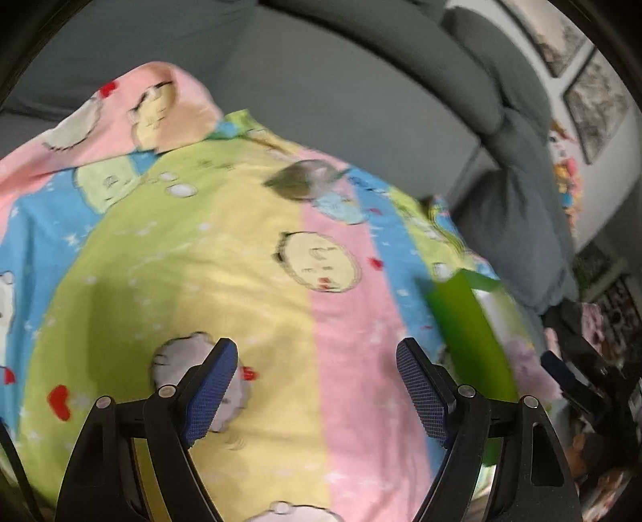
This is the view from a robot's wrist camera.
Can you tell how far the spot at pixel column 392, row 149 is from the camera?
Approximately 56.5 centimeters.
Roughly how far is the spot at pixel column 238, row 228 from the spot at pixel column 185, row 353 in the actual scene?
They're about 15.3 centimeters apart.
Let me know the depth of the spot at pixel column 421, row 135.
Roughly 54.8 centimeters.
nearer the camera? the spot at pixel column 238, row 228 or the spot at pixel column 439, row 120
That would be the spot at pixel column 238, row 228.
